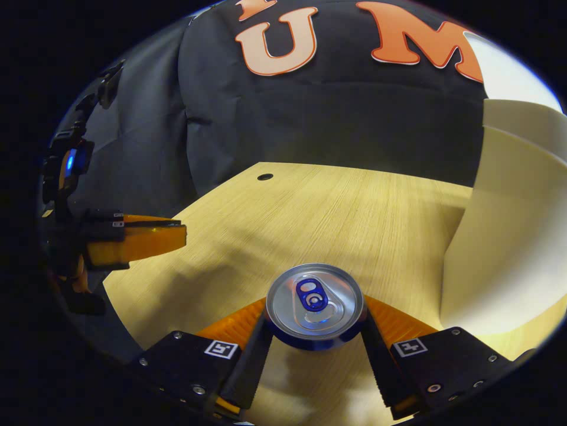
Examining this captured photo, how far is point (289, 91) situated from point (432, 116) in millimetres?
403

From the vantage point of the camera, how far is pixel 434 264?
230mm

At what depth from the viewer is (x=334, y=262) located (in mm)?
295

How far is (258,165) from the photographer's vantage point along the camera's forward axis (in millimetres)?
743

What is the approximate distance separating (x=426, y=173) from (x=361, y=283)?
1.456 ft

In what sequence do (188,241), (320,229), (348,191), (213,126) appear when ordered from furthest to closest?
(213,126) → (348,191) → (188,241) → (320,229)

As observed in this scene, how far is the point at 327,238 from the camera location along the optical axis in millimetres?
344

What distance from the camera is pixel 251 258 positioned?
33.8 centimetres

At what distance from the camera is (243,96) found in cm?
53.5

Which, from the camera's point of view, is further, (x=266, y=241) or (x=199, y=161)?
(x=199, y=161)

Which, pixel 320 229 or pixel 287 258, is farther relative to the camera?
pixel 320 229

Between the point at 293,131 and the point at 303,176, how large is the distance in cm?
17.6

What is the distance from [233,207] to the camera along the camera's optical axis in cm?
50.6

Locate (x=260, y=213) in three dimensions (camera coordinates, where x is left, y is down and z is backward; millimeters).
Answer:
(57, 1, -458)

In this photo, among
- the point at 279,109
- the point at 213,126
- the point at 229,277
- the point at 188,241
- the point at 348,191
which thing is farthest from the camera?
the point at 213,126

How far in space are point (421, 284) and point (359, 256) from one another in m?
0.121

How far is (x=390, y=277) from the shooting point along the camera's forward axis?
24.2 cm

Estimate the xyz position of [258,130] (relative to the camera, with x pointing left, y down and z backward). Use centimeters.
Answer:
(10.2, -34.6, -64.0)

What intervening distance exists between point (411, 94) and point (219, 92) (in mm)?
593

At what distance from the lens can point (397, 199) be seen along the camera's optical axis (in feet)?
1.307

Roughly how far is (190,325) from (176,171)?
20.69 inches

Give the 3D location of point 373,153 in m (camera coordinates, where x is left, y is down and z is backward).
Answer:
(-0.261, -0.205, -0.490)

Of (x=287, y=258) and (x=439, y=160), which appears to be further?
(x=439, y=160)
